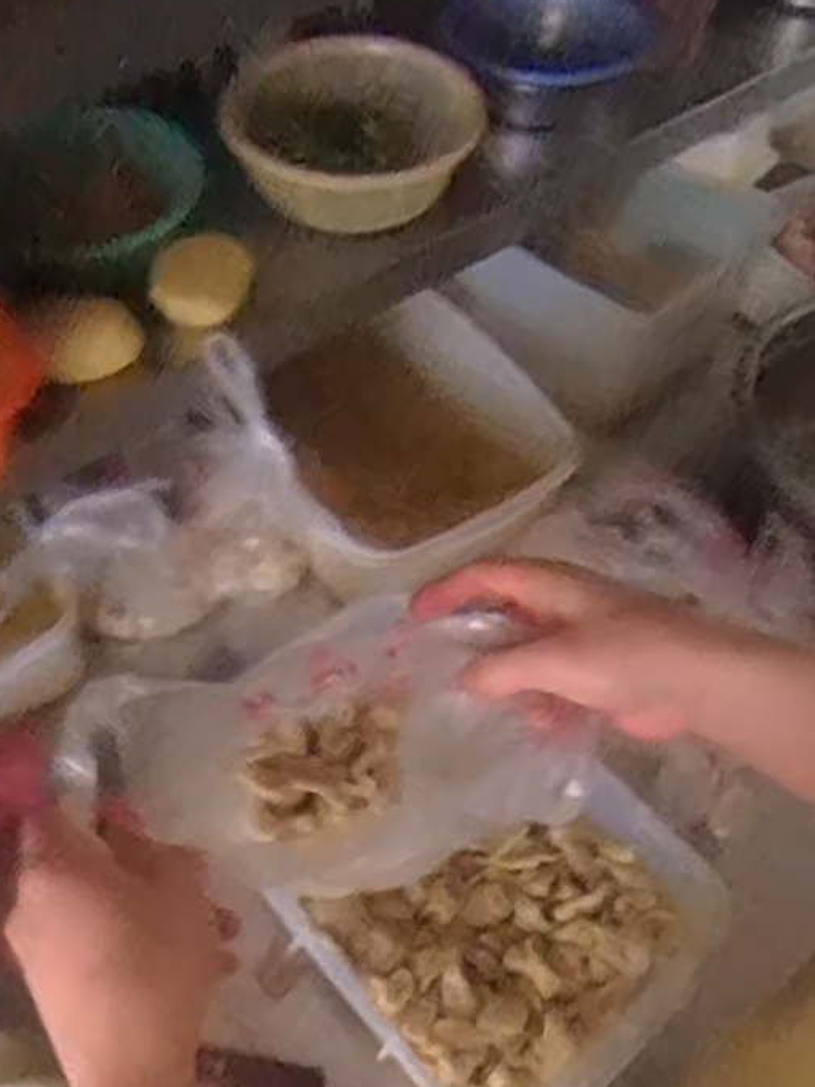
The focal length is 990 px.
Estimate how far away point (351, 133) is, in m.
0.666
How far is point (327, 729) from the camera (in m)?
0.404
